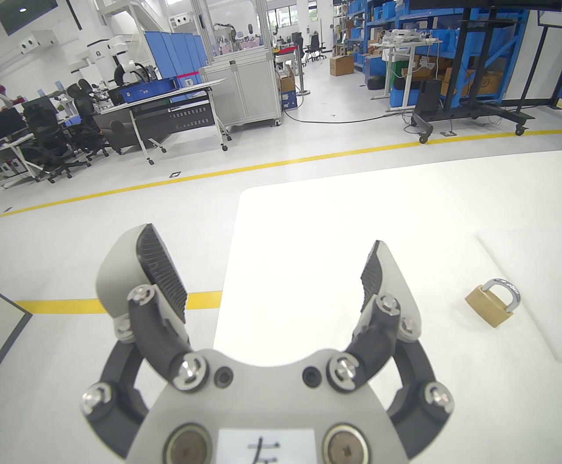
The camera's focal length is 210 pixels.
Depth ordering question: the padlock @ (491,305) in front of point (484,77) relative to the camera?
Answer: Yep.
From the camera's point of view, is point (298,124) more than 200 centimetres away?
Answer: Yep.
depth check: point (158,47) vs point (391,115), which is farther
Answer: Point (158,47).
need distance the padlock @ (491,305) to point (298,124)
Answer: 315 centimetres.
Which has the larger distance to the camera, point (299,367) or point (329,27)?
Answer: Point (329,27).
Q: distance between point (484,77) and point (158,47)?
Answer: 624 centimetres.
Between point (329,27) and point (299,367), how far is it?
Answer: 842 centimetres.
